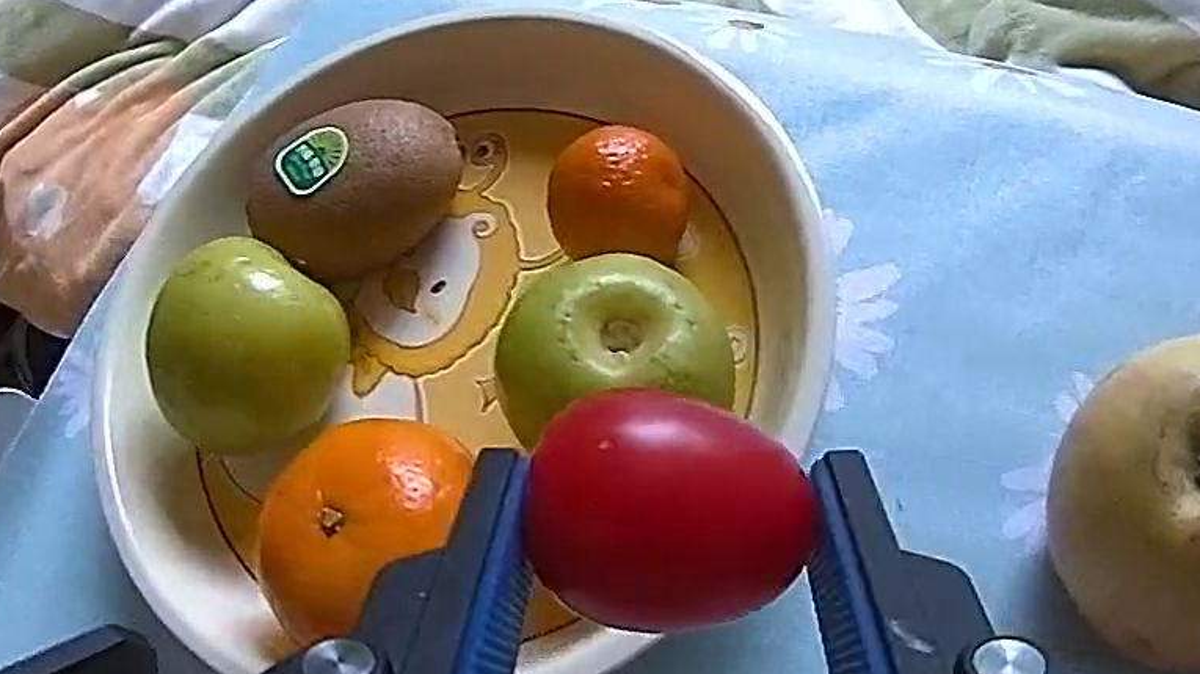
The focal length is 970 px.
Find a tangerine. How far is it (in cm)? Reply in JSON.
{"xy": [621, 192], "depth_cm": 23.2}
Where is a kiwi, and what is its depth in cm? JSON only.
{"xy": [350, 184], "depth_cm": 24.7}
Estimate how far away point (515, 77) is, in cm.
28.4
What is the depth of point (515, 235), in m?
0.269
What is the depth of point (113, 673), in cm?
12.1
